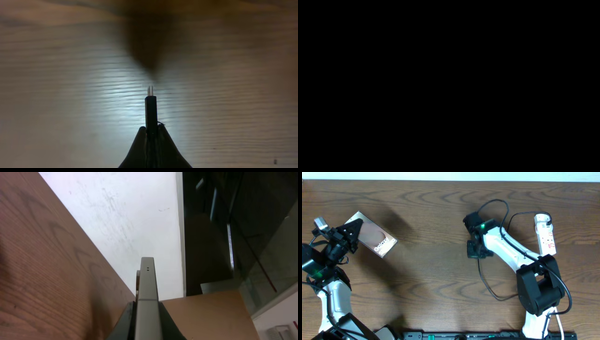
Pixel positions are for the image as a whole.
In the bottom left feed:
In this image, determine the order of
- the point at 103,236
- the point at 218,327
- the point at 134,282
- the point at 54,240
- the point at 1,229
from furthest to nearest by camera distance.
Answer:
the point at 218,327
the point at 134,282
the point at 103,236
the point at 54,240
the point at 1,229

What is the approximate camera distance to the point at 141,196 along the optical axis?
1.554 feet

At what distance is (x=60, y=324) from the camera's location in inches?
14.87

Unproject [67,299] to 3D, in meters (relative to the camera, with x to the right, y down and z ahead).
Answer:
(-0.231, 0.120, 0.421)

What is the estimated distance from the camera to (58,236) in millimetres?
421

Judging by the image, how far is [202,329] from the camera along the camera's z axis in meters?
1.031

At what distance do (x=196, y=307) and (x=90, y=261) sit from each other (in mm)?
871

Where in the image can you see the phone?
[148, 288]

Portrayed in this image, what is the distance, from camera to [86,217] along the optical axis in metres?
0.523

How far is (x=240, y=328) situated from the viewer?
0.978 m

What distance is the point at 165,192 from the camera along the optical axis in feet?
1.535

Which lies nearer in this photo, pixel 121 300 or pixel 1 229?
pixel 1 229

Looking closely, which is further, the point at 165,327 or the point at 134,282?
the point at 134,282

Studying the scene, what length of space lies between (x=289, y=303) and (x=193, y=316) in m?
1.235

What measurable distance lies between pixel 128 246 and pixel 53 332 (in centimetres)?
40.5

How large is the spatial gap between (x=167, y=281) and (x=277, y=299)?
143.0cm

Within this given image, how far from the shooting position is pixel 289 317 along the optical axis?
78.58 inches

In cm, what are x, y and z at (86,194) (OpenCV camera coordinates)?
(-19.2, -18.6, 45.1)
